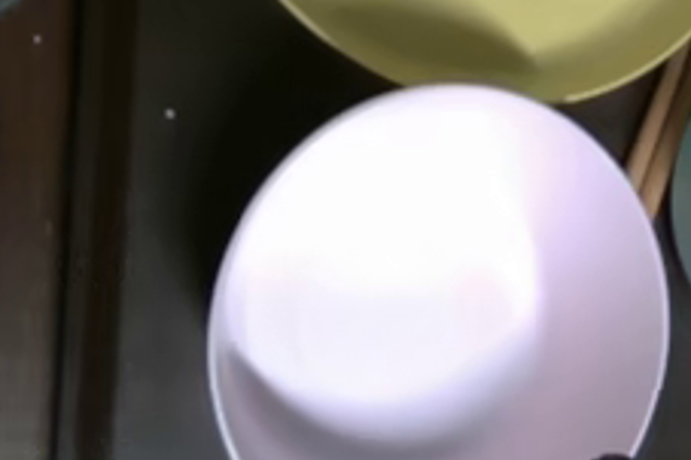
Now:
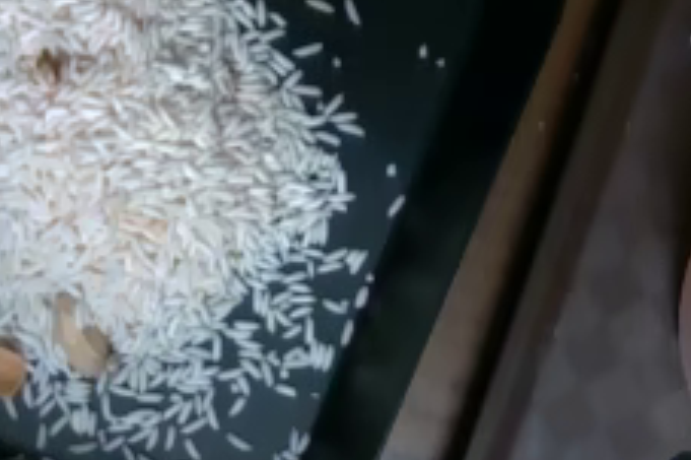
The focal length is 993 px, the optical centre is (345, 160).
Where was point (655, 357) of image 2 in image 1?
hidden
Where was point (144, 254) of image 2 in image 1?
out of view
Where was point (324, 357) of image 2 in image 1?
out of view
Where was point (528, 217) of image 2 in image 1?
[57, 319]
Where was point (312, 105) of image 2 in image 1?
out of view
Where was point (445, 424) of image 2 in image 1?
out of view
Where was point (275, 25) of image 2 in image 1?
out of view
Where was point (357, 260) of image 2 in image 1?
out of view
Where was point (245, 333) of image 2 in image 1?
out of view
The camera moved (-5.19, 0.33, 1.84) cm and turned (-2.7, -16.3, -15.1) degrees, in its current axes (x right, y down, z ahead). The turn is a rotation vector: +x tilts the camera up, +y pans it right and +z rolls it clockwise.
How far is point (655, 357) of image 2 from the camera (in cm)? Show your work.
Match in image 1: hidden, so can't triangulate
Depth ~ 25.0 cm
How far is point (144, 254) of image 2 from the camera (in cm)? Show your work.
Match in image 1: out of view, so can't triangulate
Depth ~ 23.4 cm
